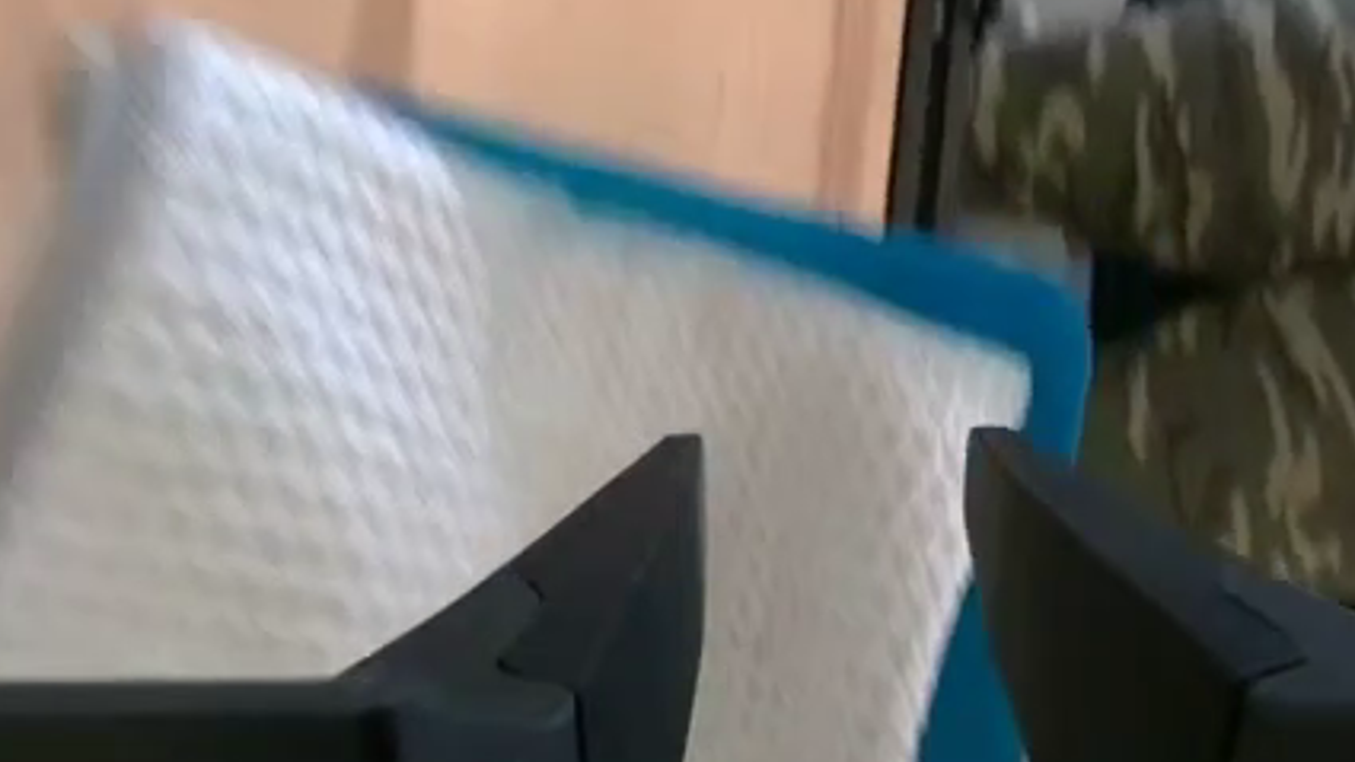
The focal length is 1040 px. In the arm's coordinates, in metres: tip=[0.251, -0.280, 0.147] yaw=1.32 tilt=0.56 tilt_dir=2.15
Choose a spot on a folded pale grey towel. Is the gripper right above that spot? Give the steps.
Folded pale grey towel: at (473, 508)
Going straight down, the gripper lands at: (600, 425)
Error right in the image ≈ -0.025 m
Error up in the image ≈ -0.013 m
Image right, in the arm's axes = (cos(yaw), sin(yaw)) = (cos(1.32), sin(1.32)) = (0.248, 0.969)
Image up, in the arm's axes = (-sin(yaw), cos(yaw)) = (-0.969, 0.248)
Move = error right × image right + error up × image up = -0.025 × (0.248, 0.969) + (-0.013) × (-0.969, 0.248) = (0.006, -0.027) m
New position = tip + move = (0.251, -0.280) + (0.006, -0.027) = (0.257, -0.307) m
Length of the move = √(0.006² + (-0.027)²) = 0.028 m
Lined up (within 0.02 m)? 0.028 ≥ 0.02, so no
